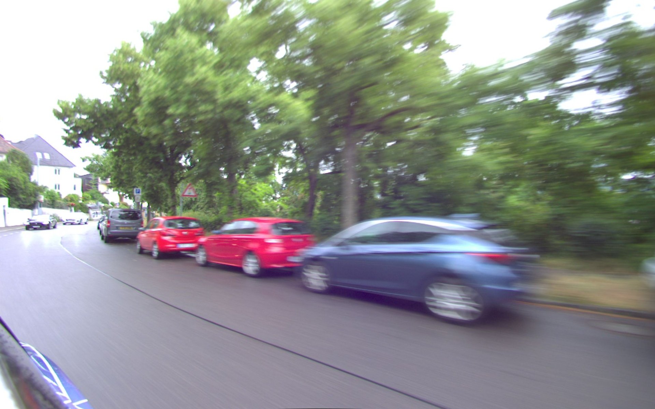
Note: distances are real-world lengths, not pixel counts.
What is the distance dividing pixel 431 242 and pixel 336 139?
18.7ft

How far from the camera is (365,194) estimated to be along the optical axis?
1662cm

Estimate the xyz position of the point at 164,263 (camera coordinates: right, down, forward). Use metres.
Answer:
(-5.20, 1.94, 11.25)

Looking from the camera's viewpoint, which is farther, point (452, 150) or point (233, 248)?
point (452, 150)

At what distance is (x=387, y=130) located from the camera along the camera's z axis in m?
8.83

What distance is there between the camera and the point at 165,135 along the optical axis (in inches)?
434

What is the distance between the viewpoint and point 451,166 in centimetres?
941

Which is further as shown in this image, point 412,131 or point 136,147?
point 136,147

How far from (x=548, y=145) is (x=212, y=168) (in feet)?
38.9

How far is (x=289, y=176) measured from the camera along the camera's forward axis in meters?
19.7

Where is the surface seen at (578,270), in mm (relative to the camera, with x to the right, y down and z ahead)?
(5089, 1292, 6761)

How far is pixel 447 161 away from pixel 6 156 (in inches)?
2165

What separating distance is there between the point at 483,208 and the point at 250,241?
8329 mm

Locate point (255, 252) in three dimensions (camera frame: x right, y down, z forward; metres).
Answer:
(-1.56, 1.12, 7.93)

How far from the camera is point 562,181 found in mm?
10578

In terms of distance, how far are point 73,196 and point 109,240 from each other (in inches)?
2093

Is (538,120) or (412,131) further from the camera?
(412,131)

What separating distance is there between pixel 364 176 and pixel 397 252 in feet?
39.8

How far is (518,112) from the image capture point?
653cm

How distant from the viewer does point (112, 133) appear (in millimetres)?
19596

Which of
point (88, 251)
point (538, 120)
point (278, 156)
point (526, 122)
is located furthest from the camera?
point (88, 251)

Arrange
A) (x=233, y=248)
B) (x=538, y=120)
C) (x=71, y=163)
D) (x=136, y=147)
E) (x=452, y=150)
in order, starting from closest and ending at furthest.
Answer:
(x=538, y=120) → (x=233, y=248) → (x=452, y=150) → (x=136, y=147) → (x=71, y=163)

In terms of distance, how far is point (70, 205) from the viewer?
58465 mm
